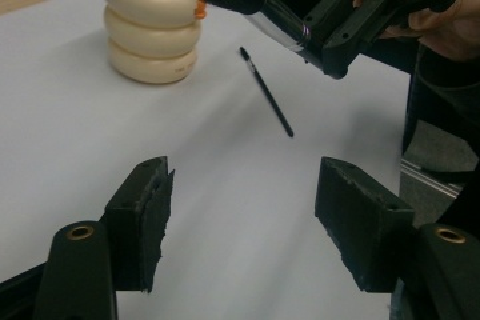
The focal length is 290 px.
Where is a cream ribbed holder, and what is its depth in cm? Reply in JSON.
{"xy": [152, 27], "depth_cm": 27.5}
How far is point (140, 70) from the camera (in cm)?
30.4
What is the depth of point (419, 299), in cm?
6.2
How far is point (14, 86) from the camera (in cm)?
27.8
